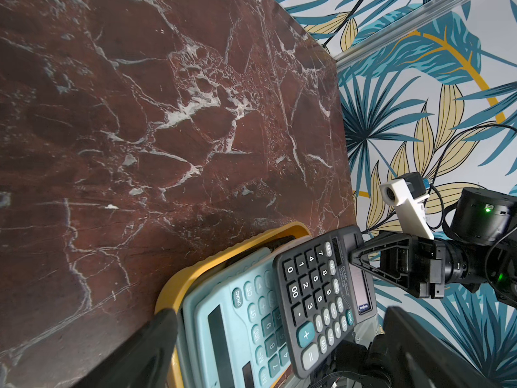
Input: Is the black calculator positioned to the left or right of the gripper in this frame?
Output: right
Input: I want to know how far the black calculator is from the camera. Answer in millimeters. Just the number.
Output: 252
